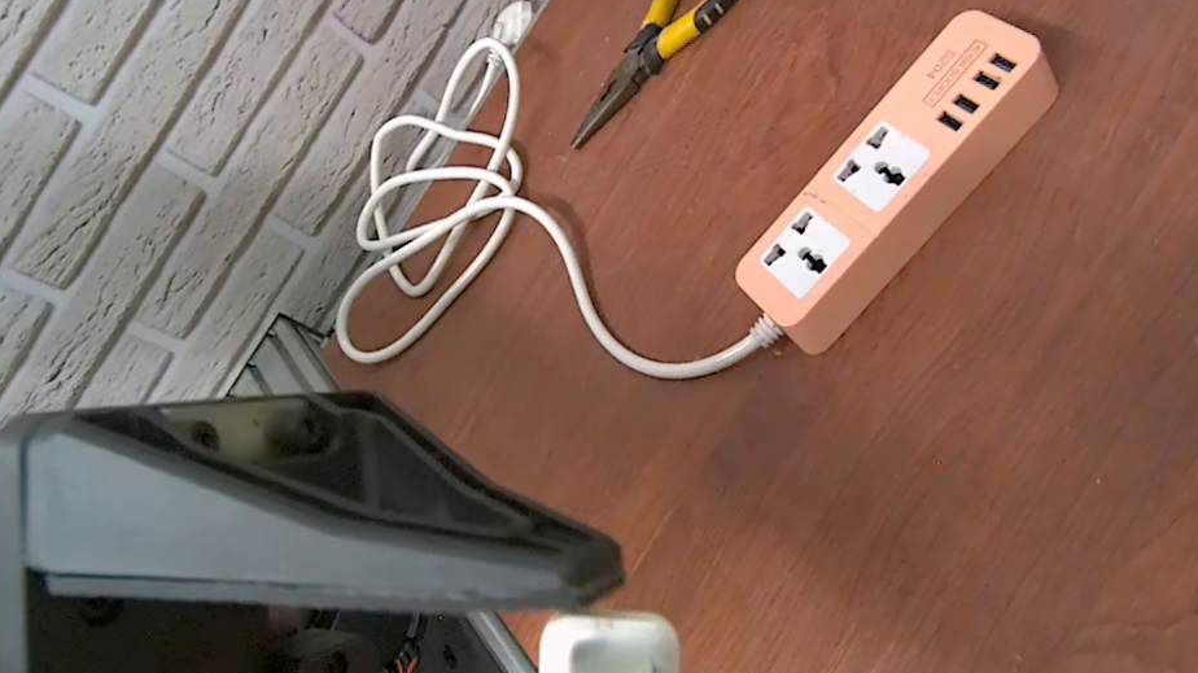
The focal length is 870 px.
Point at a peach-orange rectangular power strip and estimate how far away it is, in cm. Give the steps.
Pixel: (976, 87)
Opposite edges: (853, 134), (945, 218)
Apparent size = √((945 - 853)² + (218 - 134)²) = 125 px
Real size ≈ 5.6 cm
Depth = focal length × real size / apparent size = 870 × 5.6 / 125 = 39.0 cm
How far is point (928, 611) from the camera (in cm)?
34.4
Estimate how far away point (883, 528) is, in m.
0.367
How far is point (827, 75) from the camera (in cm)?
47.6
